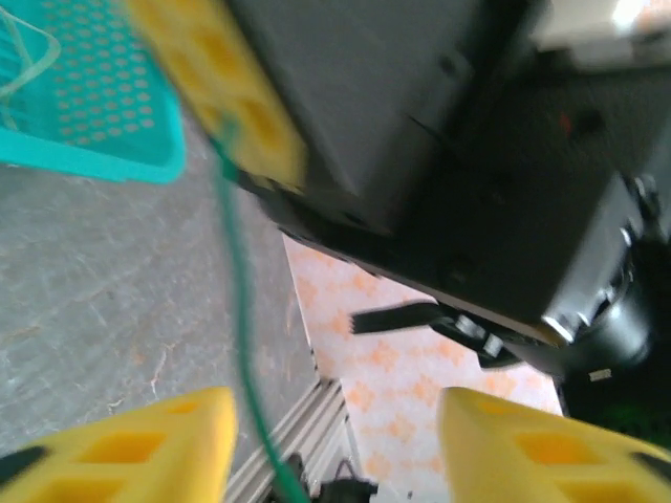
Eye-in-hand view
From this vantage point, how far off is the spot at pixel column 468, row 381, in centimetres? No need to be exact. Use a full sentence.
From the viewpoint of this photo, the spot at pixel column 468, row 381 is 70 cm away.

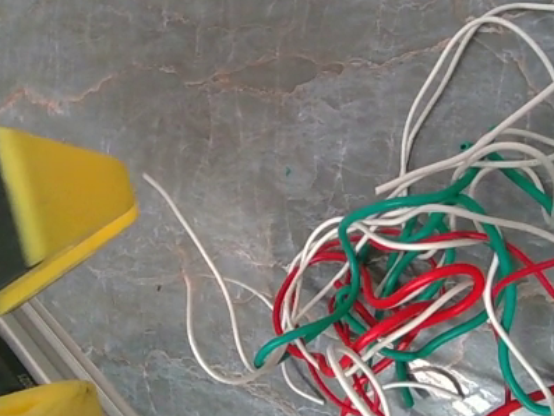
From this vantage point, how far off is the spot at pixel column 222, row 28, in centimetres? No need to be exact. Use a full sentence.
From the viewpoint of this photo, the spot at pixel column 222, row 28 is 27 cm away.

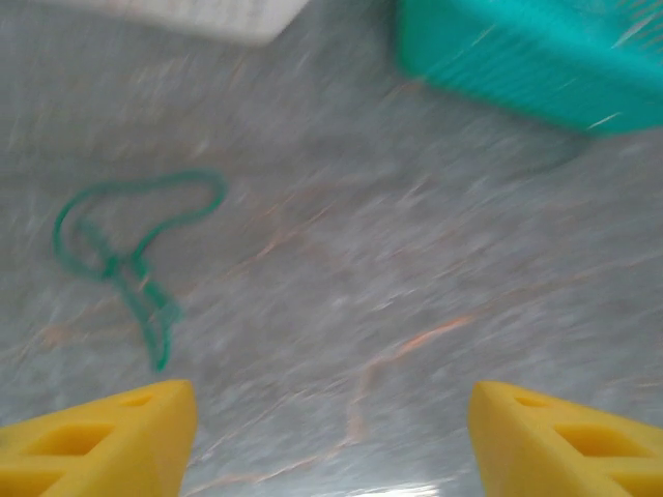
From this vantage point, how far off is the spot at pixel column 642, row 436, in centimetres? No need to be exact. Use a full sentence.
From the viewpoint of this photo, the spot at pixel column 642, row 436 is 7 cm away.

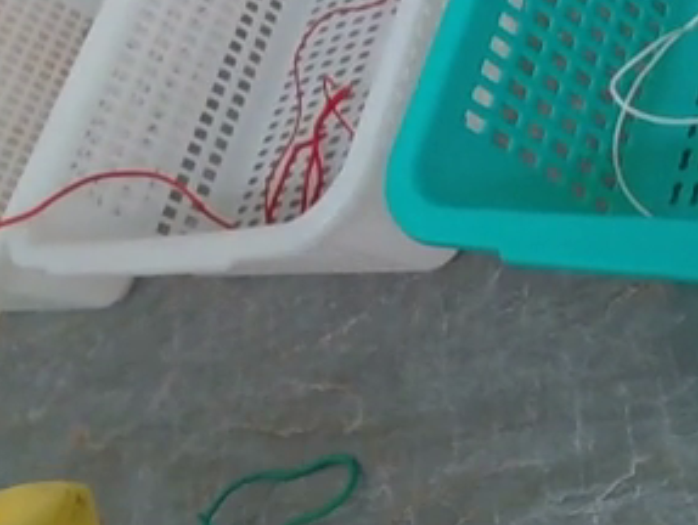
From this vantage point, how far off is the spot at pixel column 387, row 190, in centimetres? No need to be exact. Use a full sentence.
From the viewpoint of this photo, the spot at pixel column 387, row 190 is 32 cm away.

